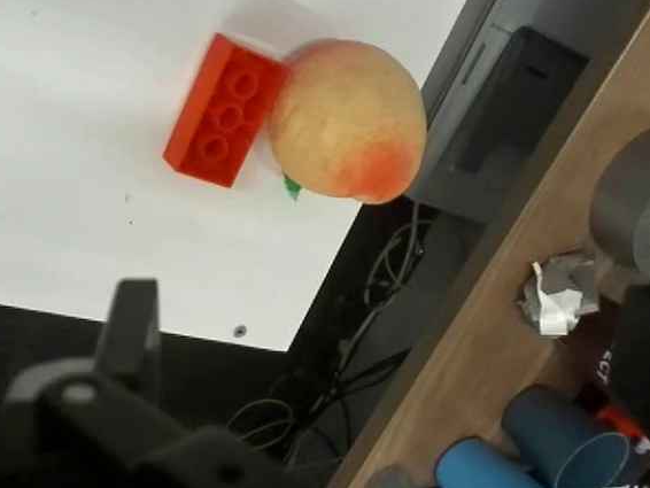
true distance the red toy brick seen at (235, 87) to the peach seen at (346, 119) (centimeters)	5.7
